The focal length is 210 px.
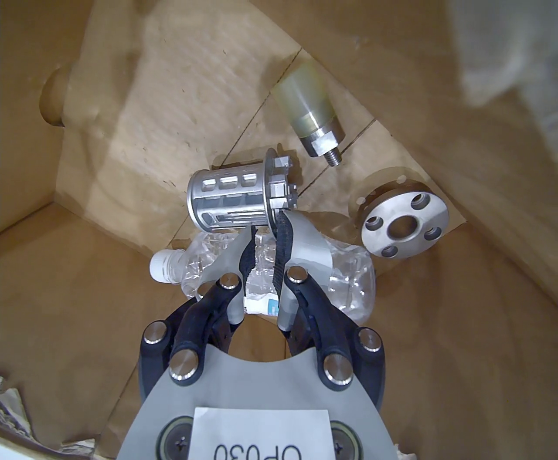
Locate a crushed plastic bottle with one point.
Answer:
(348, 279)

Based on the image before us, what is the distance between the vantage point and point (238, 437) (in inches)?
2.82

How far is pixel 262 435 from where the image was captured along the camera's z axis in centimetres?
7.2

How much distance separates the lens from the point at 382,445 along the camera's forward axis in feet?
0.24

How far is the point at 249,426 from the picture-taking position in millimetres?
74

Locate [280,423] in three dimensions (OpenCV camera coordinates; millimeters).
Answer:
(5, 76, 75)

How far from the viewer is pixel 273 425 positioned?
74 mm

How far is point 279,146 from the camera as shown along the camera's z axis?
1.200ft

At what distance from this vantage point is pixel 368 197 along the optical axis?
40.3cm

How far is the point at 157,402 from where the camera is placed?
0.253 feet
